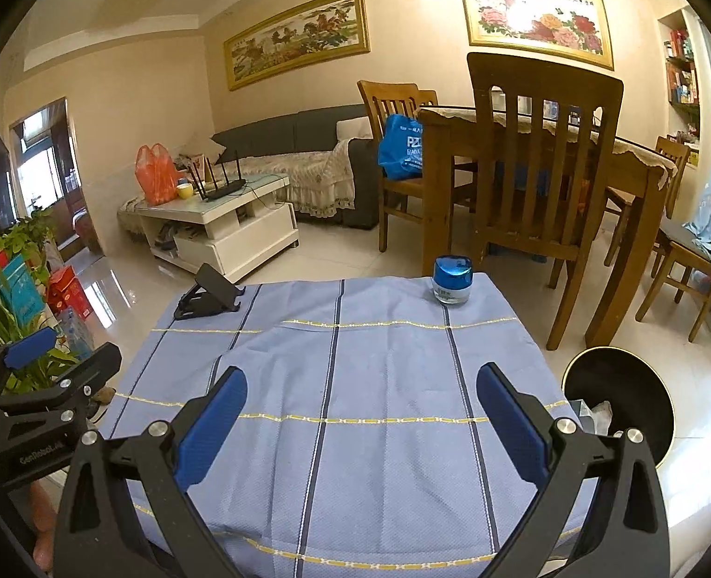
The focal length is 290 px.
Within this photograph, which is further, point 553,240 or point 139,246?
point 139,246

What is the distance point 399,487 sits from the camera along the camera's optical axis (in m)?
0.218

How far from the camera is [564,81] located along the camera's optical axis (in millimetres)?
396

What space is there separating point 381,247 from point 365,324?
1188mm

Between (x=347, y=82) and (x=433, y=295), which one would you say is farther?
(x=347, y=82)

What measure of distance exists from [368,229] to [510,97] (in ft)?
4.426

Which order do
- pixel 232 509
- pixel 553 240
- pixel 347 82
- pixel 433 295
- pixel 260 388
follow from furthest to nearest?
pixel 347 82 → pixel 553 240 → pixel 433 295 → pixel 260 388 → pixel 232 509

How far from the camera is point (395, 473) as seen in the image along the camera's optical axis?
0.231 meters

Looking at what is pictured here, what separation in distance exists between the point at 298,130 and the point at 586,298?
8.520 ft

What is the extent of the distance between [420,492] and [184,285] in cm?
172.2

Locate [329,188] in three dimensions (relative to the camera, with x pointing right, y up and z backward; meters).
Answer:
(-0.169, 0.635, -1.724)

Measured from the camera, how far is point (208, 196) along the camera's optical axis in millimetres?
1272

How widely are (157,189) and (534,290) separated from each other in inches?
90.17

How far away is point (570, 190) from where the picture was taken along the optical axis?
0.591 meters

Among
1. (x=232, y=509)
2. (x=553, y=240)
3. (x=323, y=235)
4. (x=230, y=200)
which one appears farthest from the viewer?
(x=323, y=235)

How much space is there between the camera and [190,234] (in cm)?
143.3

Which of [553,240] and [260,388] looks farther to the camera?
[553,240]

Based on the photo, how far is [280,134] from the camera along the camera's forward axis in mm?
2454

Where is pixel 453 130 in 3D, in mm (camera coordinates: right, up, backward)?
(284, 459, -702)

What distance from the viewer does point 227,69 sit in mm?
2477

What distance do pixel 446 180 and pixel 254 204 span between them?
3.556 feet

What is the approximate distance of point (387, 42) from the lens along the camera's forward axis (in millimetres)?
1722

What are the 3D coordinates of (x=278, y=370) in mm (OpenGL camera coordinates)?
(-103, -108, -362)
